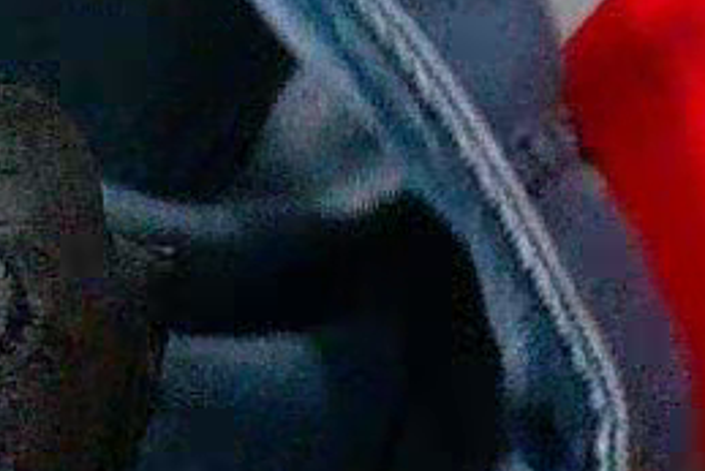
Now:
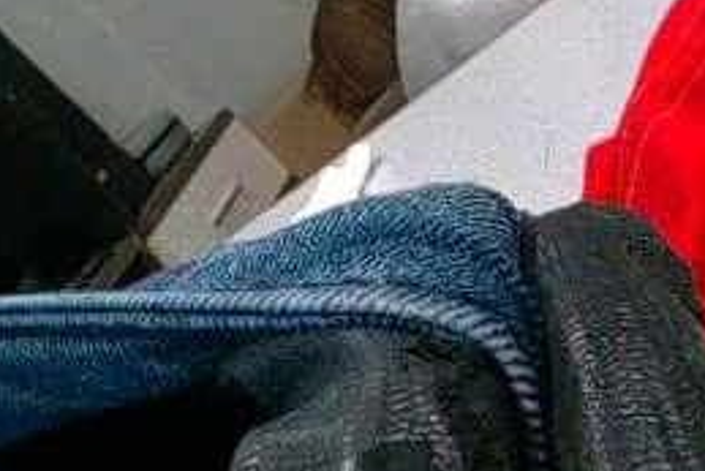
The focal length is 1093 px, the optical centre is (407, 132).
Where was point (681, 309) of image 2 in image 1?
on the gripper
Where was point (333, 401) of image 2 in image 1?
on the gripper
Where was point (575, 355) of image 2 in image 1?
on the gripper
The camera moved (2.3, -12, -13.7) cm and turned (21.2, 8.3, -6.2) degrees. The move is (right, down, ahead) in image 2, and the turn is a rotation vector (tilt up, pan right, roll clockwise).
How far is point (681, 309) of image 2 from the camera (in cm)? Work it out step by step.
In image 1: it moves with the camera, so can't triangulate
Estimated depth ≈ 7.7 cm
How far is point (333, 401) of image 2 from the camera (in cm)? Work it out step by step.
In image 1: it moves with the camera, so can't triangulate
Estimated depth ≈ 6.8 cm
